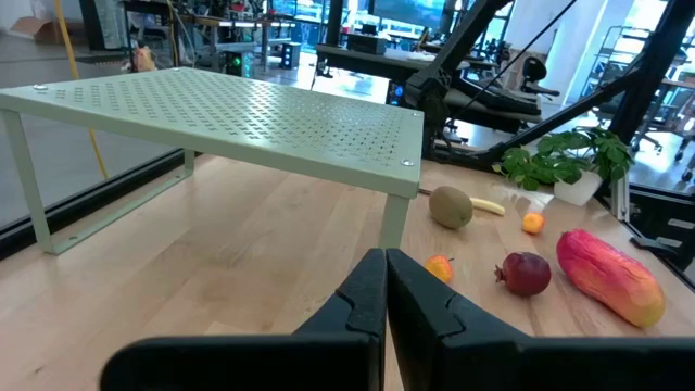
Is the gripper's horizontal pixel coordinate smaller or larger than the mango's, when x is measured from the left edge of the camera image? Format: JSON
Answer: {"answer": "smaller"}
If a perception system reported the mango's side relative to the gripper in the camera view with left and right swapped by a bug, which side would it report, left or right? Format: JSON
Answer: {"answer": "left"}
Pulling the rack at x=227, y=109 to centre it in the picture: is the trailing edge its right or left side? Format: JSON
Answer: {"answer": "left"}
